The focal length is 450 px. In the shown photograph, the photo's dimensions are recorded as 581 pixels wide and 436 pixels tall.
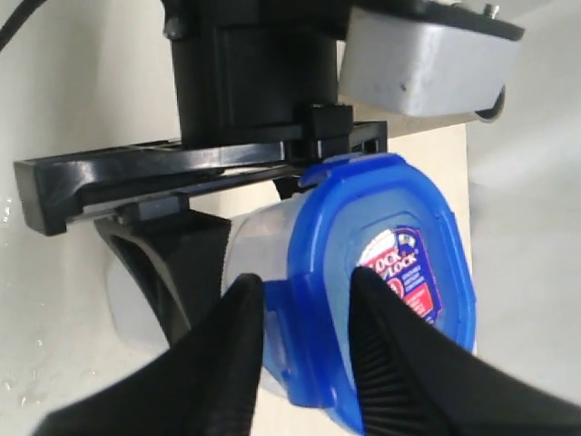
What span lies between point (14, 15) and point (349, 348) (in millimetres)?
233

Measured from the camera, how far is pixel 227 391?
0.07 meters

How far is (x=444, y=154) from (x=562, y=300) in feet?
0.65

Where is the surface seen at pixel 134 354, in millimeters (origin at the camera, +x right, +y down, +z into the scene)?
(-86, 87, 252)

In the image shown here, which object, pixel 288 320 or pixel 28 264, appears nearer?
pixel 288 320

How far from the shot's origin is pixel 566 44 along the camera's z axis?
51.9cm

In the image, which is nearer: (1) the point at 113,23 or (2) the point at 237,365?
(2) the point at 237,365

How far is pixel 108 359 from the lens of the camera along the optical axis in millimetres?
242

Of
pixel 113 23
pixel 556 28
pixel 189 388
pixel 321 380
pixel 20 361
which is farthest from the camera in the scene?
pixel 556 28

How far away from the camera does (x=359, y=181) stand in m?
0.13

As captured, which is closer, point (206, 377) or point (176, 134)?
point (206, 377)

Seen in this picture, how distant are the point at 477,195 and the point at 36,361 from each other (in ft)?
1.58

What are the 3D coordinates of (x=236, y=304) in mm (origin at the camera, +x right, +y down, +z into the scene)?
(-11, 22, 96)

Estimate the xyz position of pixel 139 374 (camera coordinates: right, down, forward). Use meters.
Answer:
(-0.023, 0.027, 0.069)

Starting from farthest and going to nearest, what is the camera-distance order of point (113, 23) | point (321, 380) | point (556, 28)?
point (556, 28), point (113, 23), point (321, 380)

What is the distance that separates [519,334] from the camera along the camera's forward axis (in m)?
0.51

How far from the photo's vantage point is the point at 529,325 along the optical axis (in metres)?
0.51

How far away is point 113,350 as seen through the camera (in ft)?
0.80

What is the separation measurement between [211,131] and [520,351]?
1.659ft

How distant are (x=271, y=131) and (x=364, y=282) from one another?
6.1 cm

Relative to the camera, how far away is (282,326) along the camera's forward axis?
11.6 cm

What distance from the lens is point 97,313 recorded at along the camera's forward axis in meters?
0.24
